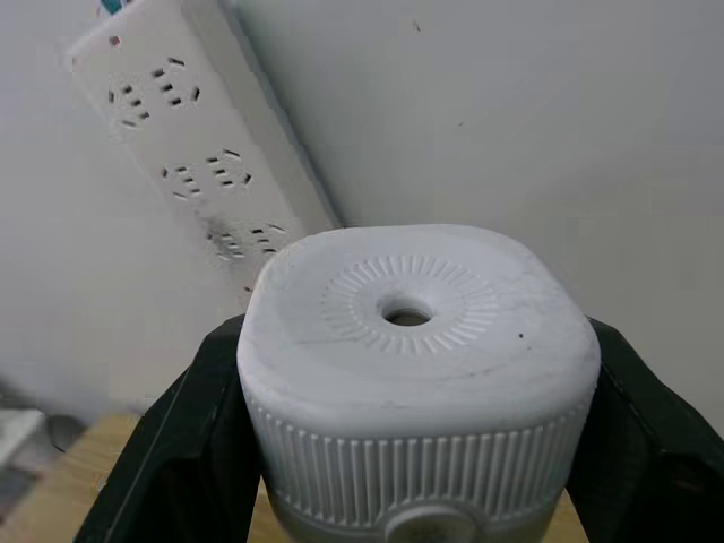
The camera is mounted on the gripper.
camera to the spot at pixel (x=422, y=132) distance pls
18.5 centimeters
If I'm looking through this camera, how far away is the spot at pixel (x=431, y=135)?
18.4 centimeters
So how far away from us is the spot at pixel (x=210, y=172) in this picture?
19.4 centimeters
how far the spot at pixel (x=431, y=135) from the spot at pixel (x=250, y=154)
7.6 centimeters
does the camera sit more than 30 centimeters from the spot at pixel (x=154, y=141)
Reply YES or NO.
NO
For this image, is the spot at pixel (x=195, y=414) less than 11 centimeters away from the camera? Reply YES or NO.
YES
